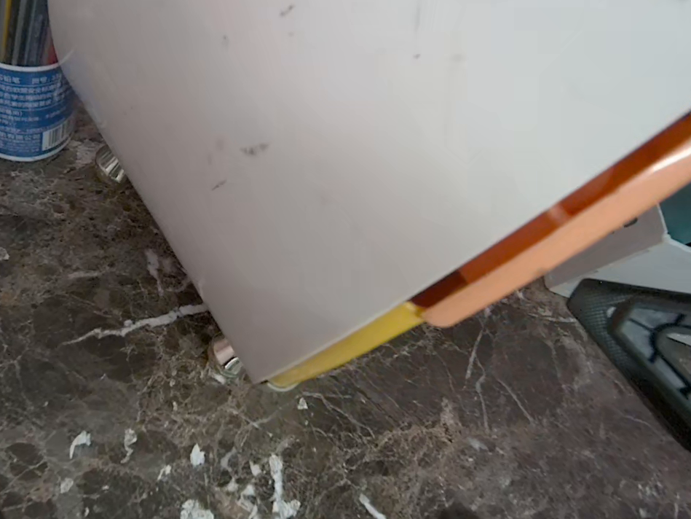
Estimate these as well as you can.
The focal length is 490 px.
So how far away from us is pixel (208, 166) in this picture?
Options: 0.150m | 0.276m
0.150m
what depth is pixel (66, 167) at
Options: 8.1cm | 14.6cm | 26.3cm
26.3cm
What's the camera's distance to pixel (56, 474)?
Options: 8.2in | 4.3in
8.2in
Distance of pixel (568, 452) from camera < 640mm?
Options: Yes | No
Yes
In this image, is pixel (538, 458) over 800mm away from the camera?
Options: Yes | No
No
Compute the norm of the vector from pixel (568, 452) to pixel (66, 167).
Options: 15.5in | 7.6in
15.5in
